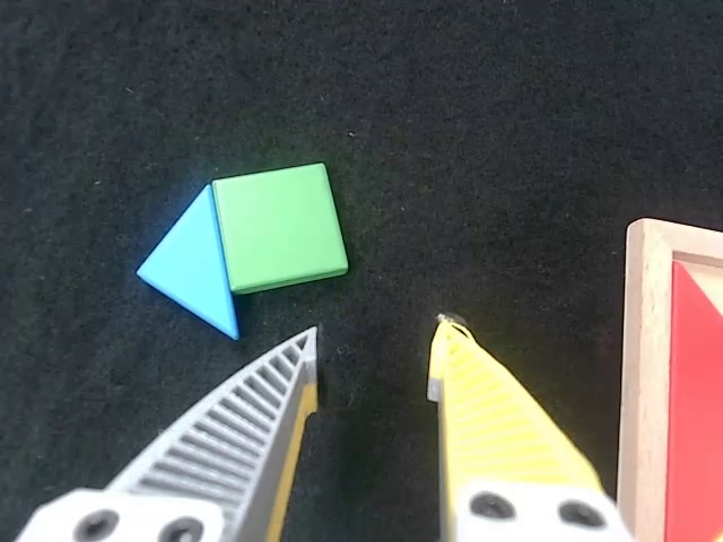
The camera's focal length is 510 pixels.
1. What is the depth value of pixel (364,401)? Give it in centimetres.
about 15.3 centimetres
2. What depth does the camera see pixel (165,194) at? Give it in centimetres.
about 16.0 centimetres
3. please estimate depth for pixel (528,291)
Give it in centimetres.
about 16.6 centimetres
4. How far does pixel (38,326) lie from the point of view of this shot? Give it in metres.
about 0.147 metres
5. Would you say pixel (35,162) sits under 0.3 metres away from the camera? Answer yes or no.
yes
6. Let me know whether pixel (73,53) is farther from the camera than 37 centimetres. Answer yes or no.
no
